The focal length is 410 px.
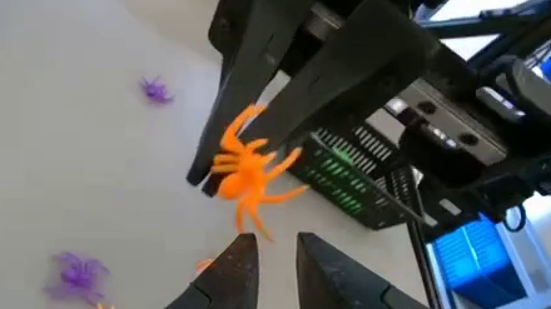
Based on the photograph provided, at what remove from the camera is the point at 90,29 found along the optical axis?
33.7 centimetres

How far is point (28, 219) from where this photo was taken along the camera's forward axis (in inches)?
8.06

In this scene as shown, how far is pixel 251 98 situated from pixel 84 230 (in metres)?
0.151

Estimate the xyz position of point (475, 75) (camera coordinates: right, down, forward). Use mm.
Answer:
(73, -29, 160)

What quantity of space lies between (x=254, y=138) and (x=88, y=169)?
172mm

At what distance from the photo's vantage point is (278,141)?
0.125 meters

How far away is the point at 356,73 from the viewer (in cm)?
13.4

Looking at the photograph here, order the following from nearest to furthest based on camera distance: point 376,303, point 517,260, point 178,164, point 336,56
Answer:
1. point 376,303
2. point 336,56
3. point 178,164
4. point 517,260

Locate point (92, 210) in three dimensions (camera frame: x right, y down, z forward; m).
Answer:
(-0.112, 0.034, 0.234)

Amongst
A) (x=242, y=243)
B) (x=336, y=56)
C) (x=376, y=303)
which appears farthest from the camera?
(x=336, y=56)

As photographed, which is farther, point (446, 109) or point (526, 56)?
point (526, 56)

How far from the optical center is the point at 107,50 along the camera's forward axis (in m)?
0.335

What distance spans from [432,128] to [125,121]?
21.3cm

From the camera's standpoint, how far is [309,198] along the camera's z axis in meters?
0.406

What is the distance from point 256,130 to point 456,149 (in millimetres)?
113

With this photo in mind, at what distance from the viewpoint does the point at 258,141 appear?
12.3cm

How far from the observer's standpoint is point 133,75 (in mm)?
338

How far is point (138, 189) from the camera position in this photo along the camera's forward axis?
0.268 metres

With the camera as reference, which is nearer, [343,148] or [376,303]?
[376,303]

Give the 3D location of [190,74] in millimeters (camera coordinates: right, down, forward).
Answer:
(-84, -79, 397)

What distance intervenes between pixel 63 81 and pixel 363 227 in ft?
1.056

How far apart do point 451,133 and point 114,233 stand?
189 millimetres

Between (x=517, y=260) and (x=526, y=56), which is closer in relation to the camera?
(x=526, y=56)
